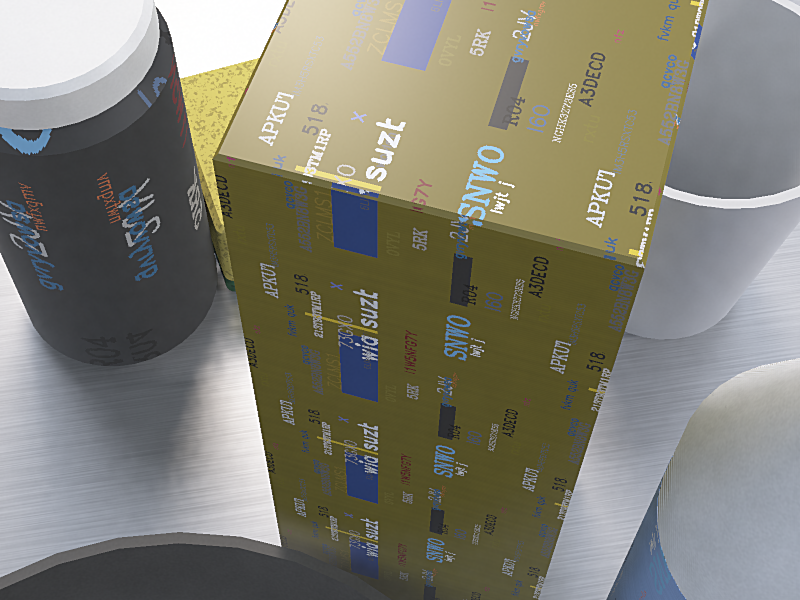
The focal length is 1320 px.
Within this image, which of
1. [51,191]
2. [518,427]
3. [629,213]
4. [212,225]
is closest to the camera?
[629,213]

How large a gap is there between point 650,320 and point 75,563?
0.633 ft

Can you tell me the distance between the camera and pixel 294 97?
208mm

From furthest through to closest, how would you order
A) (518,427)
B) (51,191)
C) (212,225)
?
(212,225)
(51,191)
(518,427)

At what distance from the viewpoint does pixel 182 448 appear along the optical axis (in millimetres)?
410

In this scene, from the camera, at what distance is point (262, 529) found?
0.397 metres

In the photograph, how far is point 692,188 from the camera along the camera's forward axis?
0.450 meters

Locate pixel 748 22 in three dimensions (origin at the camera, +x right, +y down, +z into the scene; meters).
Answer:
(0.104, -0.083, 0.394)

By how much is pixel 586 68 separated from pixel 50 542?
25.2cm

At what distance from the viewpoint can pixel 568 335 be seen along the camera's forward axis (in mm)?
215

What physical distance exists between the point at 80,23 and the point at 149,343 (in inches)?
4.80

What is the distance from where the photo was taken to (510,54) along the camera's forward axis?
21.3 cm

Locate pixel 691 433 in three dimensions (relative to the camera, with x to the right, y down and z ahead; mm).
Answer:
(59, 27, 265)

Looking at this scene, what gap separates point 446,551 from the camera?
313 millimetres

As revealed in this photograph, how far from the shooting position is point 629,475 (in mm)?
408

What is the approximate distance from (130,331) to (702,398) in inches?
7.13

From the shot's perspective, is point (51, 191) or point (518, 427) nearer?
point (518, 427)

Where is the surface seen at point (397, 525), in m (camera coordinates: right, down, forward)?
(-0.001, 0.053, 0.308)

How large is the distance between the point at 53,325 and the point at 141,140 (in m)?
0.091

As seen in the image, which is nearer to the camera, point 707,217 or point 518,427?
point 518,427

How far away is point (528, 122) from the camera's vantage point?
8.10 inches

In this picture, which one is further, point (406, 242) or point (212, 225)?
point (212, 225)

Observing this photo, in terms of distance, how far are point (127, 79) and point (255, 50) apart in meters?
0.177
